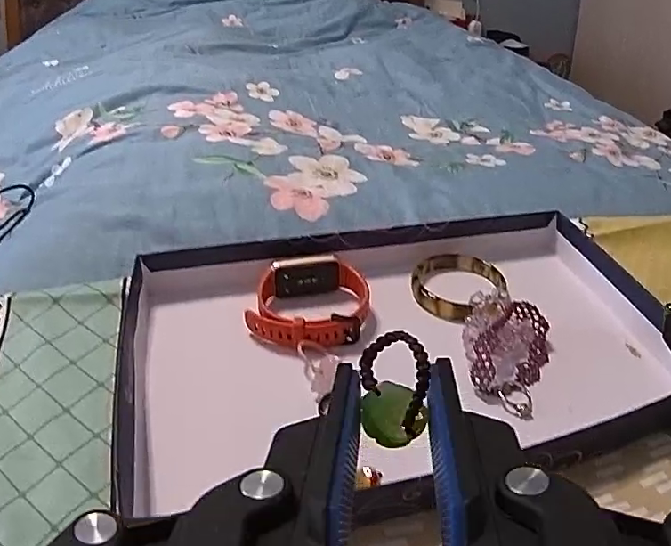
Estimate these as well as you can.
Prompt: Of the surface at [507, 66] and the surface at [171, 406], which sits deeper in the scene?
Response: the surface at [507, 66]

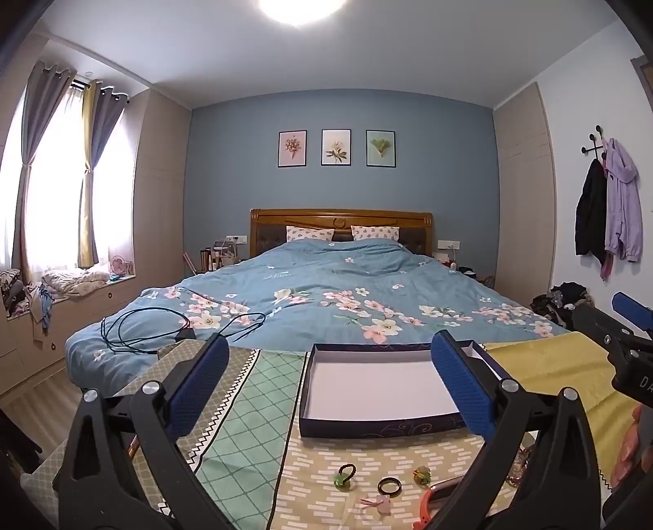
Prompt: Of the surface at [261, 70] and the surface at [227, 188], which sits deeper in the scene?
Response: the surface at [227, 188]

